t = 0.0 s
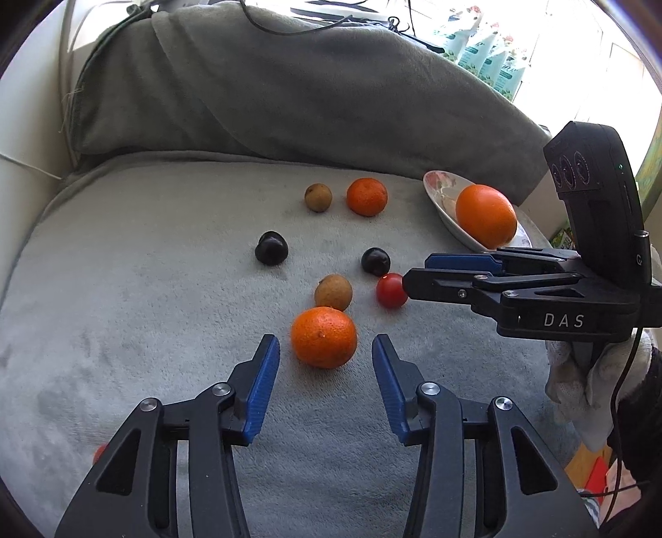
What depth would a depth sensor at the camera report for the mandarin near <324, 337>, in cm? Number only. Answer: 12.3
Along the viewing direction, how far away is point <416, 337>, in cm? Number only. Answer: 17.0
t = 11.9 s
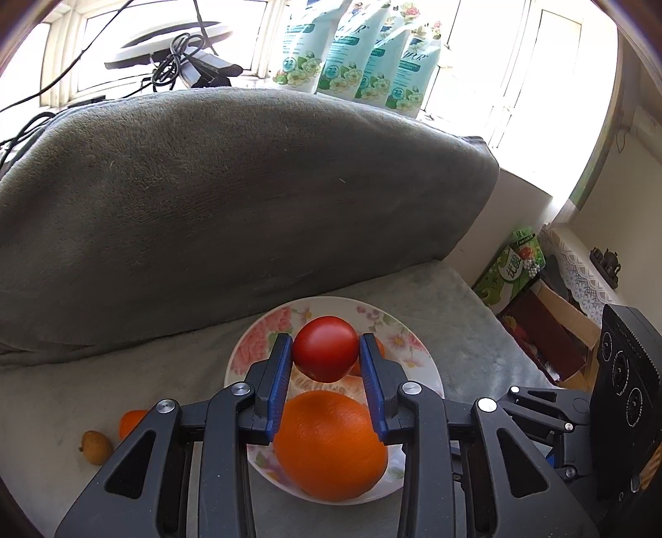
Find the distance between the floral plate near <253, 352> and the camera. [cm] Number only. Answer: 18.8
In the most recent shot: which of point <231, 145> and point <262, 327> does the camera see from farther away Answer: point <262, 327>
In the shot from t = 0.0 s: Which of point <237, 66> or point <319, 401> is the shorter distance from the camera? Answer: point <319, 401>
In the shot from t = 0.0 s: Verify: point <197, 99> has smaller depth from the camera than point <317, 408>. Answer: nope
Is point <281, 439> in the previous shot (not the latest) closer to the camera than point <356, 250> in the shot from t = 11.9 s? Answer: yep
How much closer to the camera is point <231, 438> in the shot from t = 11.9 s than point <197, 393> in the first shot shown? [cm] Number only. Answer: 5.8
